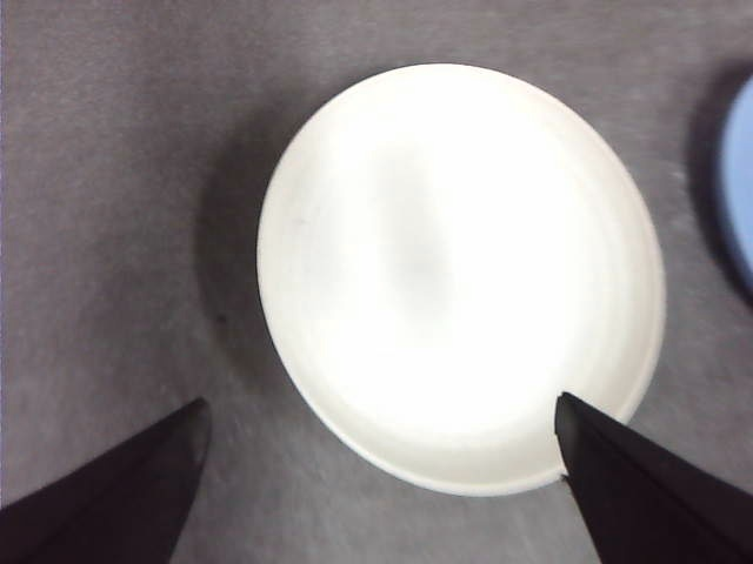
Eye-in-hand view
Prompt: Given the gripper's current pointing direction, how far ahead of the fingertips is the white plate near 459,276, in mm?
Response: ~153 mm.

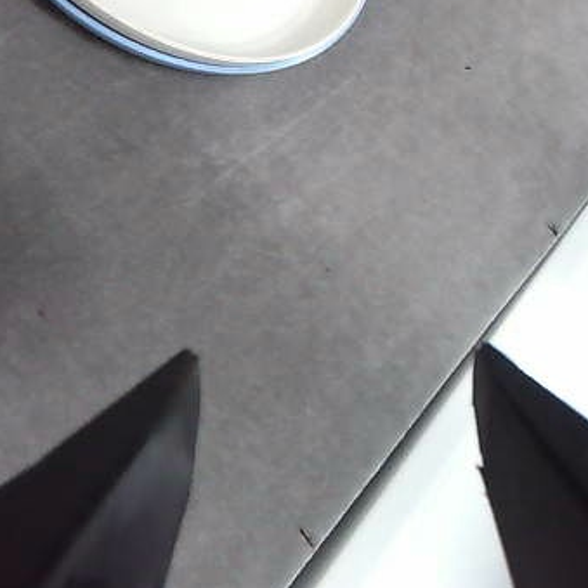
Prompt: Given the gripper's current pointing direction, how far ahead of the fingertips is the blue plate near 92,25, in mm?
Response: ~235 mm.

